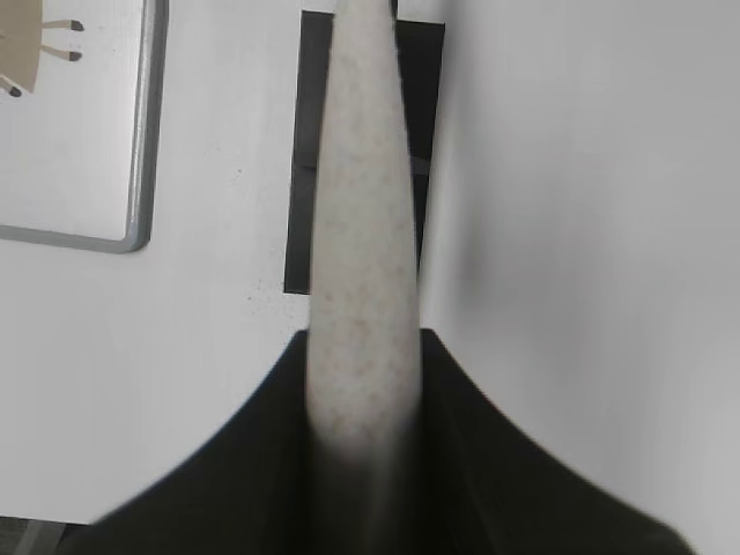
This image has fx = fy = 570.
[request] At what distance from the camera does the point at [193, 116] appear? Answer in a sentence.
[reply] Relative to the camera, the point at [193, 116] sits at a depth of 32.2 centimetres.
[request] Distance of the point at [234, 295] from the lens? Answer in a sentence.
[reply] In camera coordinates, the point at [234, 295] has a depth of 33.9 centimetres.
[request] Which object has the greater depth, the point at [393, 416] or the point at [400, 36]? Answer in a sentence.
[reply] Looking at the point at [393, 416] and the point at [400, 36], the one further back is the point at [400, 36].
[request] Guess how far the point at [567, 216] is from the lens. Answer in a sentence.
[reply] The distance between the camera and the point at [567, 216] comes out to 33.2 centimetres.
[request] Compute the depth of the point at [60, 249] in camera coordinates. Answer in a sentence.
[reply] The distance between the camera and the point at [60, 249] comes out to 33.2 centimetres.
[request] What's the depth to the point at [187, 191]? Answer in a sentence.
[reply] Along the camera's viewing axis, the point at [187, 191] is 32.9 centimetres out.
